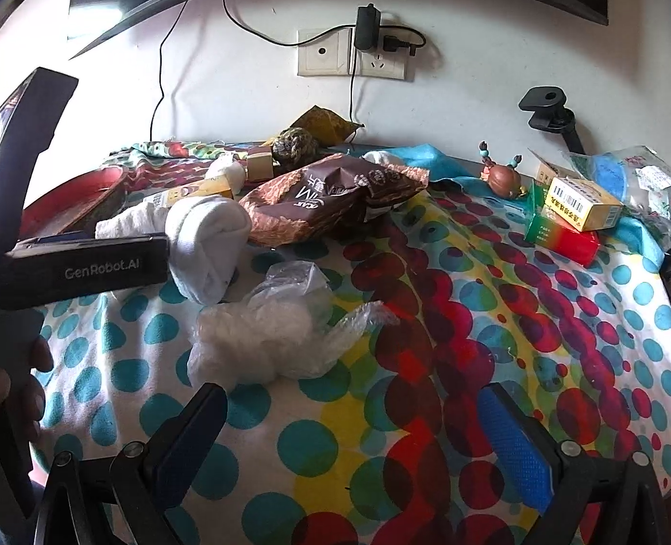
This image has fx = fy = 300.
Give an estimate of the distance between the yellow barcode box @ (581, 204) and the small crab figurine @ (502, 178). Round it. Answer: 11cm.
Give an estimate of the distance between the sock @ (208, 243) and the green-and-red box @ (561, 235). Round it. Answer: 27cm.
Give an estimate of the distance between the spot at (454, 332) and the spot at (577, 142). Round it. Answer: 42cm.
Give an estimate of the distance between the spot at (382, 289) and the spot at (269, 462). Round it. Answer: 11cm.
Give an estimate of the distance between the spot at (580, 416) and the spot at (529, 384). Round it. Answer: 4cm.
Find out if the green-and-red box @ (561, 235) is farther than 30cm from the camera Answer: Nope.
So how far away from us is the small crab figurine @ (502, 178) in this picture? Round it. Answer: 29cm.
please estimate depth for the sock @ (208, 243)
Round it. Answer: 14cm.
